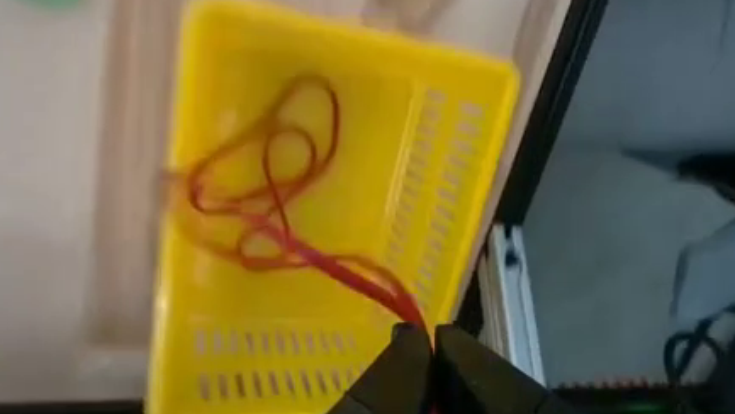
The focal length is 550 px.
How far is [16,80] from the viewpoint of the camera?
0.196m

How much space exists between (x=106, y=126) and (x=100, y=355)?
0.345ft

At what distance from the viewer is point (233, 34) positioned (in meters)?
0.182

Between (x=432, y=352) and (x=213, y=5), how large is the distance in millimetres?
116

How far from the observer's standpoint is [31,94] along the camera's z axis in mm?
199

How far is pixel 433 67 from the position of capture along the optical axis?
0.658 feet

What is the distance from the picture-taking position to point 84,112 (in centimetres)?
20.7

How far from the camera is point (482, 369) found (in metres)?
0.082

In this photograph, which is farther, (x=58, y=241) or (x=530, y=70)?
(x=530, y=70)

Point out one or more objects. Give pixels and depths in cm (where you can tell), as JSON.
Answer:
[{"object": "yellow basket", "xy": [460, 128], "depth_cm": 21.7}, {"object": "red band", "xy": [265, 195]}]

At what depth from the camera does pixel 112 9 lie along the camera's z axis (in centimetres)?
19.9

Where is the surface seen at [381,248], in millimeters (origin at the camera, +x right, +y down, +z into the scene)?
(7, 21, 267)

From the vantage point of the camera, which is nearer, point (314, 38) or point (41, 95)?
point (314, 38)

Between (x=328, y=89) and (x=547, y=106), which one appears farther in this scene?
(x=547, y=106)

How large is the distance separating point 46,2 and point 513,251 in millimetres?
234

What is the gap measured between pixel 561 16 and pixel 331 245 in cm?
15.2

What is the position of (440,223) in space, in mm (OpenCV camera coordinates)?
(30, 7, 228)

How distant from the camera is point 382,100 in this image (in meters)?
0.241
